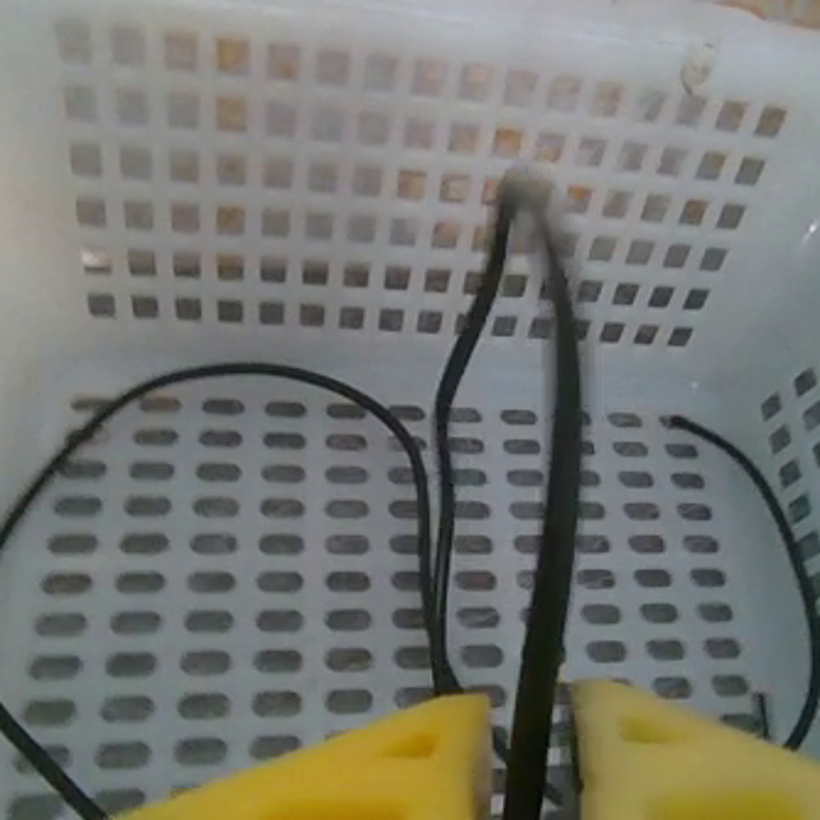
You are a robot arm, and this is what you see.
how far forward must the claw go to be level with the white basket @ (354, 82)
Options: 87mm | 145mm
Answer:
145mm
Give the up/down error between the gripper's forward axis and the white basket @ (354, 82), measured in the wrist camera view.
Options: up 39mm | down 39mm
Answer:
up 39mm
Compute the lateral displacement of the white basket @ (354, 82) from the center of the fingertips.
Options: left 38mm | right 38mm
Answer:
left 38mm
